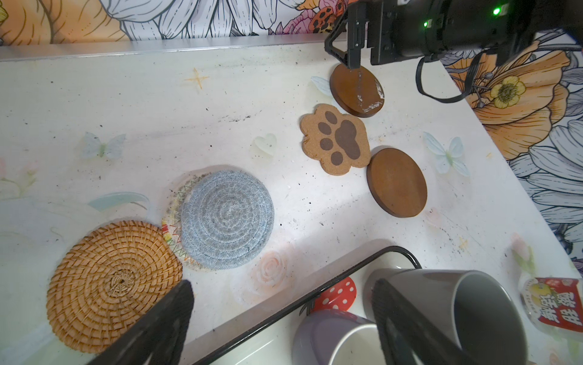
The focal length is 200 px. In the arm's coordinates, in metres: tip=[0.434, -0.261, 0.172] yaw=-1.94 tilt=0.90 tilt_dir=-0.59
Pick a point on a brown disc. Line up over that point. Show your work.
Brown disc: at (395, 179)
Where the gripper would land: (245, 279)
Gap right in the image: about 0.232 m
Gap up in the image: about 0.135 m
Image right, in the arm's axes = (cos(yaw), sin(yaw)) = (cos(-1.94), sin(-1.94)) = (-0.361, -0.933)
Image up, in the arm's axes = (-sin(yaw), cos(yaw)) = (0.933, -0.361)
Move = gap right * image right + gap up * image up = 0.232 * (-0.361, -0.933) + 0.135 * (0.933, -0.361) = (0.042, -0.265) m
Target = tip + move = (0.434, -0.261) + (0.042, -0.265) = (0.476, -0.526) m
Distance to move = sqrt(0.042^2 + (-0.265)^2) = 0.268 m
Lined up already (within 0.02 m)? 0.268 >= 0.02, so no
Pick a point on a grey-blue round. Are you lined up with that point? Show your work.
Grey-blue round: at (227, 208)
Where the gripper would land: (245, 279)
Gap right in the image: about -0.028 m
Gap up in the image: about 0.072 m
Image right, in the arm's axes = (cos(yaw), sin(yaw)) = (cos(-1.94), sin(-1.94)) = (-0.361, -0.933)
Image up, in the arm's axes = (-sin(yaw), cos(yaw)) = (0.933, -0.361)
Move = gap right * image right + gap up * image up = -0.028 * (-0.361, -0.933) + 0.072 * (0.933, -0.361) = (0.077, 0.000) m
Target = tip + move = (0.434, -0.261) + (0.077, 0.000) = (0.511, -0.261) m
Distance to move = sqrt(0.077^2 + 0.000^2) = 0.077 m
Lined up (within 0.02 m)? 0.077 >= 0.02, so no
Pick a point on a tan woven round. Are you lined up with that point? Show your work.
Tan woven round: at (116, 272)
Where the gripper would land: (245, 279)
Gap right in the image: about -0.127 m
Gap up in the image: about 0.008 m
Image right, in the arm's axes = (cos(yaw), sin(yaw)) = (cos(-1.94), sin(-1.94)) = (-0.361, -0.933)
Image up, in the arm's axes = (-sin(yaw), cos(yaw)) = (0.933, -0.361)
Move = gap right * image right + gap up * image up = -0.127 * (-0.361, -0.933) + 0.008 * (0.933, -0.361) = (0.053, 0.116) m
Target = tip + move = (0.434, -0.261) + (0.053, 0.116) = (0.487, -0.145) m
Distance to move = sqrt(0.053^2 + 0.116^2) = 0.128 m
Lined up (within 0.02 m)? 0.128 >= 0.02, so no
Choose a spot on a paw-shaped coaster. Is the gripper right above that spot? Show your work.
Paw-shaped coaster: at (335, 143)
Where the gripper would land: (245, 279)
Gap right in the image: about 0.127 m
Gap up in the image: about 0.182 m
Image right, in the arm's axes = (cos(yaw), sin(yaw)) = (cos(-1.94), sin(-1.94)) = (-0.361, -0.933)
Image up, in the arm's axes = (-sin(yaw), cos(yaw)) = (0.933, -0.361)
Move = gap right * image right + gap up * image up = 0.127 * (-0.361, -0.933) + 0.182 * (0.933, -0.361) = (0.124, -0.184) m
Target = tip + move = (0.434, -0.261) + (0.124, -0.184) = (0.558, -0.445) m
Distance to move = sqrt(0.124^2 + (-0.184)^2) = 0.222 m
Lined up (within 0.02 m)? 0.222 >= 0.02, so no
